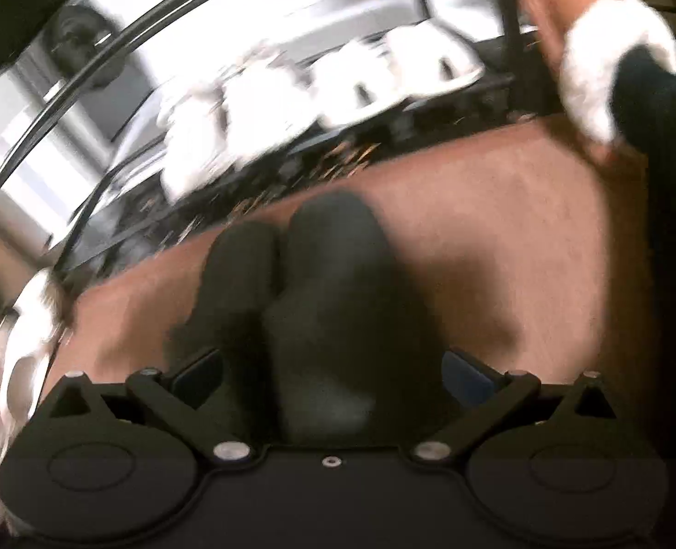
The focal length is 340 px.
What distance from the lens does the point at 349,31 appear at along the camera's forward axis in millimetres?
717

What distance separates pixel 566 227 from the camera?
23.2 centimetres

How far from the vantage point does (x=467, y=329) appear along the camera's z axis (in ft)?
0.740

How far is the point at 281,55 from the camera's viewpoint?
0.353 metres

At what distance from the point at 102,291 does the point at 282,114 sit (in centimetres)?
39.4

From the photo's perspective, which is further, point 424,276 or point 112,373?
point 112,373

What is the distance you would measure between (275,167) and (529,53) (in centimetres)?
28.5

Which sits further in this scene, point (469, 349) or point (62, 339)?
point (62, 339)

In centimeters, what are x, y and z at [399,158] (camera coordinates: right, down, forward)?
(6.6, -12.3, 34.9)

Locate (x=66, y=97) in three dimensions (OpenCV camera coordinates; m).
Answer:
(-0.277, -0.180, 0.233)

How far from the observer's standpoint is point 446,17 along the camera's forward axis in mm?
595

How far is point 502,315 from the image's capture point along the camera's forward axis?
0.720ft

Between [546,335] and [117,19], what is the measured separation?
1942 mm

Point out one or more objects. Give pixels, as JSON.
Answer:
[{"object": "black slide sandal", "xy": [341, 310]}, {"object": "fur-trimmed brown boot", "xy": [608, 61]}]

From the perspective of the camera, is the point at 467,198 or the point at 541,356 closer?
the point at 541,356

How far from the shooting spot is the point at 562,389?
0.243 feet

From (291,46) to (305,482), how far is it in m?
1.026

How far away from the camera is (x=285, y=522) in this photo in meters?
0.040
